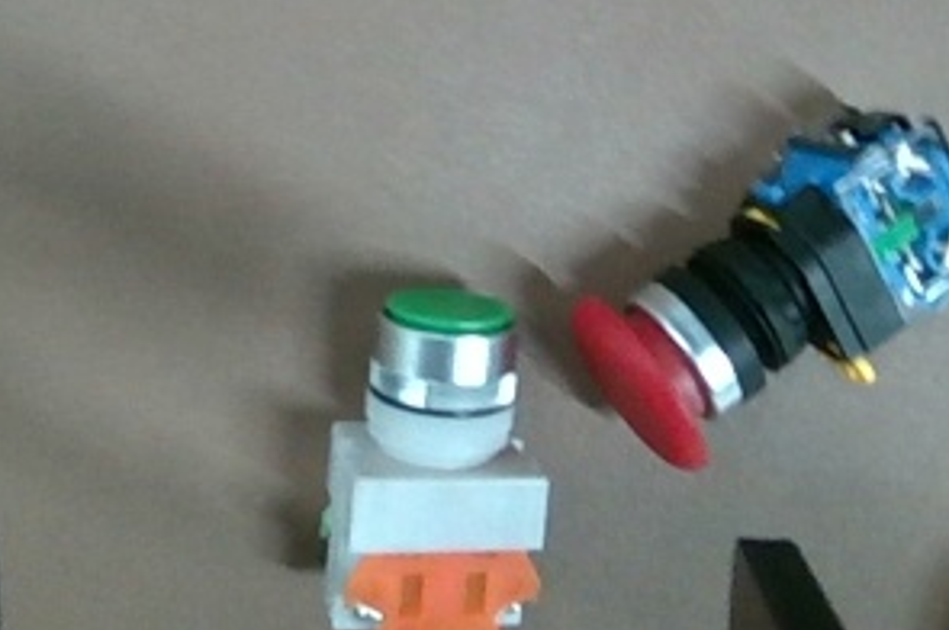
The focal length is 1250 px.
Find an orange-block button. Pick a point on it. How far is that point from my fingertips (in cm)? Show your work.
Where the fingertips would meet: at (366, 610), depth ≈ 16.4 cm
Orange-block button: at (439, 605), depth ≈ 22.5 cm
Ahead = object depth − fingertip depth = 22.5 − 16.4 = 6.1 cm
Right of the fingertips ≈ 0.9 cm
Down from the fingertips ≈ 2.2 cm
Total distance = √(ahead² + right² + down²) = √(6.1² + 0.9² + 2.2²) = 6.5 cm
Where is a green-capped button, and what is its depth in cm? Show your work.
Pixel: (439, 310)
Opposite edges: (384, 310), (509, 310)
Size in pixels = 509 − 384 = 125 px
Physical size ≈ 2.4 cm
Depth = focal length × physical size ÷ size in pixels = 1250 × 2.4 ÷ 125 = 24.0 cm
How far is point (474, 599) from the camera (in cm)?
22.6
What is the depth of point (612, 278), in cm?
25.4
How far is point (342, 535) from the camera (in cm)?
22.7
